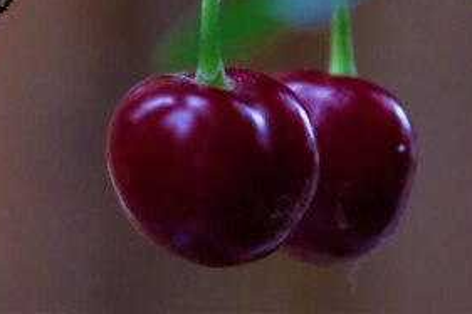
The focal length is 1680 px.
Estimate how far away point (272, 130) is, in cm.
16.8
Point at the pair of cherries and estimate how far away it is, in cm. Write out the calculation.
Location: (262, 167)
Endpoints: (108, 160), (414, 170)
Apparent size = sqrt((414 - 108)**2 + (170 - 160)**2) = 306 px
Actual size ~ 3.1 cm
Distance from the camera = focal length * actual size / apparent size = 1680 * 3.1 / 306 = 17.0 cm
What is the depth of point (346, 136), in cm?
18.8
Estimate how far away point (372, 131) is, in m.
0.188
